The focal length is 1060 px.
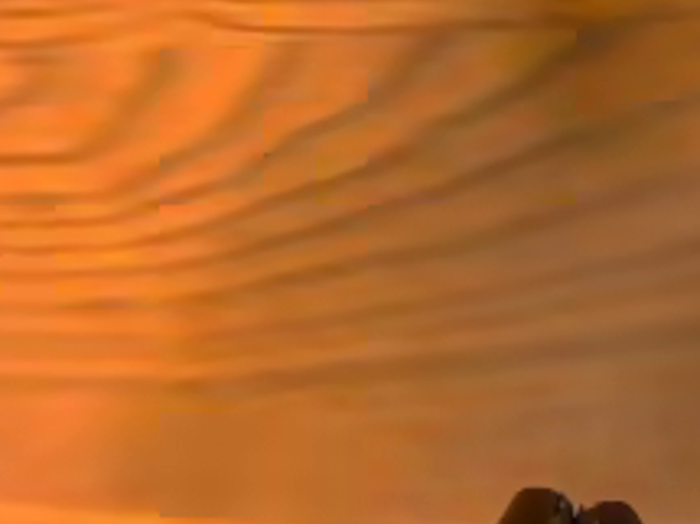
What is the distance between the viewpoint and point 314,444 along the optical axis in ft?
0.874

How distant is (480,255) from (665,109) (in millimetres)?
52

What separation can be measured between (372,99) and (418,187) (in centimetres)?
2.1

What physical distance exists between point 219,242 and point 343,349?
3.7 cm

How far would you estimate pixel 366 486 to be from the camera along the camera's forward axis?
0.265 metres

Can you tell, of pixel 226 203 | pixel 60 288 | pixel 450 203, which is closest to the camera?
pixel 450 203

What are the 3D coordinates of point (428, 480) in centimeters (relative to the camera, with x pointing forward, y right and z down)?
(25.7, 1.9, 5.1)

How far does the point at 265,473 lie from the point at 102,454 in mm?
46

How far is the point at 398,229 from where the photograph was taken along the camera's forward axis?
0.234 metres

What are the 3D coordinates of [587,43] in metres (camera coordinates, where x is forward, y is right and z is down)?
(0.200, 0.046, -0.042)

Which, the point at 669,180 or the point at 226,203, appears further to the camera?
the point at 226,203

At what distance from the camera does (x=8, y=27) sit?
255 millimetres

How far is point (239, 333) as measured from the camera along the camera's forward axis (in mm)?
262

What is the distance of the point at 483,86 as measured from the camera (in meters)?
0.213

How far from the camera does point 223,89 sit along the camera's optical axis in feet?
0.780

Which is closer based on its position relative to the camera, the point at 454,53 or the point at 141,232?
the point at 454,53

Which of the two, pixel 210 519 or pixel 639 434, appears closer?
pixel 639 434

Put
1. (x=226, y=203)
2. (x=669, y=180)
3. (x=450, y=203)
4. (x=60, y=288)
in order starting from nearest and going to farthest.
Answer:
(x=669, y=180) < (x=450, y=203) < (x=226, y=203) < (x=60, y=288)

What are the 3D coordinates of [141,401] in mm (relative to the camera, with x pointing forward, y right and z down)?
(283, -49, 34)

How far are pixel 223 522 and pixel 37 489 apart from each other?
5.5 centimetres

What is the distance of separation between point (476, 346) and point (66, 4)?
4.62 inches

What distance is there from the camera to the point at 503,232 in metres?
0.223

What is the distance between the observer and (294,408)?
26.5 cm
